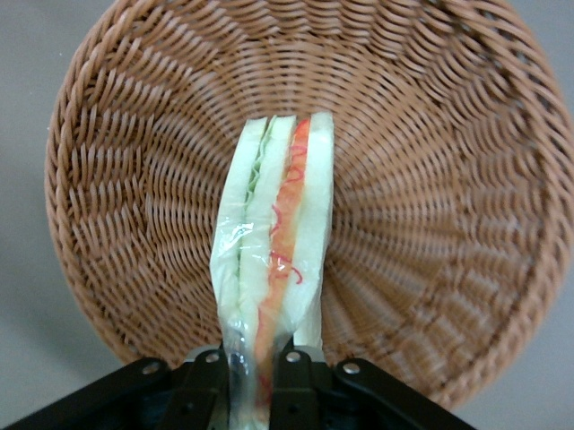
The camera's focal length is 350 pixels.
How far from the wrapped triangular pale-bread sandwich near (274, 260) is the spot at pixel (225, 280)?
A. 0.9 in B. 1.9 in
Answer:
A. 0.9 in
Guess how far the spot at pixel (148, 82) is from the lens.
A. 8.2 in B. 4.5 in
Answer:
A. 8.2 in
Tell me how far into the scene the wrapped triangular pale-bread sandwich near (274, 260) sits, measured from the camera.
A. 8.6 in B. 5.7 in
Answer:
B. 5.7 in
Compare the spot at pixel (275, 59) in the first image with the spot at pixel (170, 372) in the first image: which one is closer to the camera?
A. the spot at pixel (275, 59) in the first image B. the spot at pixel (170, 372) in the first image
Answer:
B. the spot at pixel (170, 372) in the first image
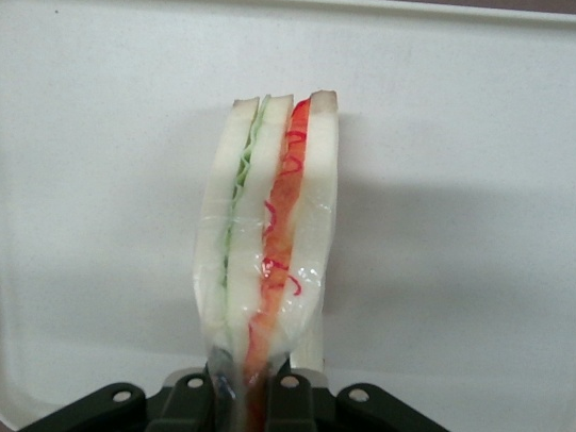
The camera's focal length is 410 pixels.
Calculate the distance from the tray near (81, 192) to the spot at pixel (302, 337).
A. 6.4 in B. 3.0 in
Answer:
A. 6.4 in
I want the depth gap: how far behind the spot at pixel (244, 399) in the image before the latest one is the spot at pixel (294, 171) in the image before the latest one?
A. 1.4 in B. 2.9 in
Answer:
A. 1.4 in
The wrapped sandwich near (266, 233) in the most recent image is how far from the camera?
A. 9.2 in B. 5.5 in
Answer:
B. 5.5 in
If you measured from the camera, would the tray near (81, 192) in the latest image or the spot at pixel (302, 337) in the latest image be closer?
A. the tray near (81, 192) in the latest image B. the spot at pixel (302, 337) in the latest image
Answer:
B. the spot at pixel (302, 337) in the latest image
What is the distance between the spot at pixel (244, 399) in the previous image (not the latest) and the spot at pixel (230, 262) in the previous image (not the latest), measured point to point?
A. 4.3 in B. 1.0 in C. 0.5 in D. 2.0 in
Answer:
D. 2.0 in
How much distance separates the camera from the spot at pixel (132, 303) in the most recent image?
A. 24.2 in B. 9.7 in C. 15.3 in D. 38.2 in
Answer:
B. 9.7 in
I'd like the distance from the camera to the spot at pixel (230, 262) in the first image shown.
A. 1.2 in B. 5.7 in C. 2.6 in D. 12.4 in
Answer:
B. 5.7 in
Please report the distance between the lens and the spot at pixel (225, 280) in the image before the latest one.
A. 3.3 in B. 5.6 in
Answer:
B. 5.6 in
